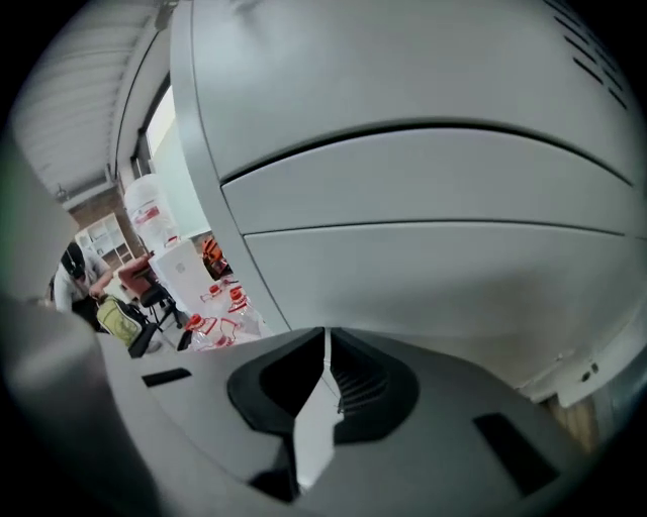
farther of the locker door located at (x=425, y=253) and pixel (x=187, y=213): pixel (x=187, y=213)
pixel (x=304, y=287) z-depth: 8.5 cm
depth reading for pixel (x=466, y=267): 4.6 cm
pixel (x=226, y=197) z distance from camera: 7.0 cm
pixel (x=445, y=162) z distance from camera: 3.4 cm
